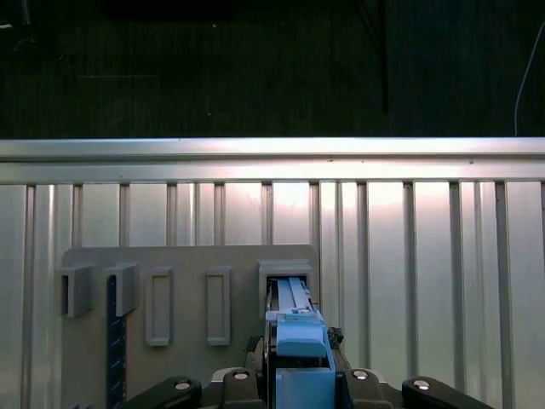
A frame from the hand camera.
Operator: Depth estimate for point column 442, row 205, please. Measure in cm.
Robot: 28.5 centimetres
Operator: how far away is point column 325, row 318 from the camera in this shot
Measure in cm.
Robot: 27.7 centimetres
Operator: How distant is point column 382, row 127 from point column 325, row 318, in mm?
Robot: 974 millimetres
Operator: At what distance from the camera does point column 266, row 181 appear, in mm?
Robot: 284 millimetres
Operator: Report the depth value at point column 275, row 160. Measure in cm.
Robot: 28.4 centimetres
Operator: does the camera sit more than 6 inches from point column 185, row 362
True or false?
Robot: true
